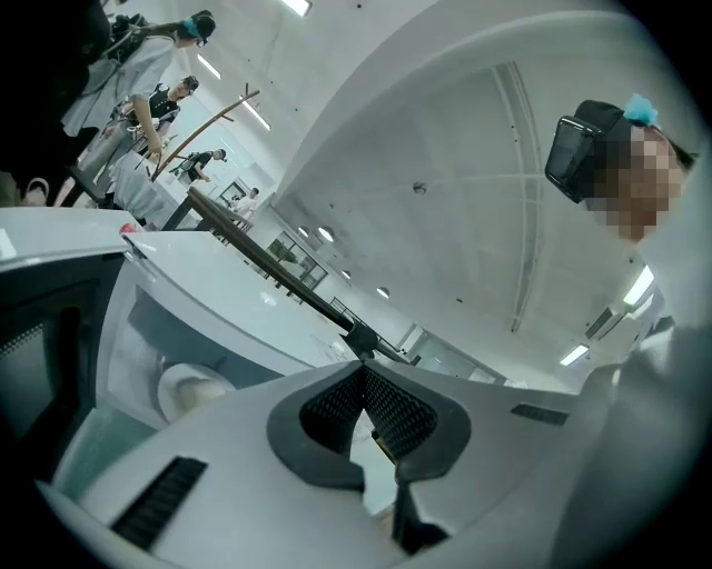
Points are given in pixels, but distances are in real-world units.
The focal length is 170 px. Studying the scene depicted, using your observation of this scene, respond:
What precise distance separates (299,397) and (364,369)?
0.05 metres

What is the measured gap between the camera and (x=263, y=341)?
0.498 feet

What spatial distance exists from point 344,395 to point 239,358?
0.441 ft

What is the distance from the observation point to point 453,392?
60mm

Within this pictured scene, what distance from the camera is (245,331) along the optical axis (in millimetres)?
141

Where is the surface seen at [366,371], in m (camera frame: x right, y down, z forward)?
(0.006, 0.058, 0.100)

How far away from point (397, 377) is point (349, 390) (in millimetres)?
31

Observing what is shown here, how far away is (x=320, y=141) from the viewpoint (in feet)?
4.72

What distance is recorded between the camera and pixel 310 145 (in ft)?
5.08

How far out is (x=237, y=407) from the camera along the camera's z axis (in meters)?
0.05

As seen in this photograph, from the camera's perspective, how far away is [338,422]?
0.08m

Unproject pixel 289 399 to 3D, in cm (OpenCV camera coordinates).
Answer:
(-2.9, 5.1, 6.1)

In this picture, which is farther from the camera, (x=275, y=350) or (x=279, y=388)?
(x=275, y=350)

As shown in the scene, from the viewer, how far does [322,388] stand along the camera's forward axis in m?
0.07

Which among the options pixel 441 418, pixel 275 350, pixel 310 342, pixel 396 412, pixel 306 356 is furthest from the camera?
pixel 310 342

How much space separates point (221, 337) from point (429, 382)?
0.578 feet

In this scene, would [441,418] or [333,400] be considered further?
[333,400]

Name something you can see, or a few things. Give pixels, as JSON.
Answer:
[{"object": "microwave", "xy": [166, 299]}]
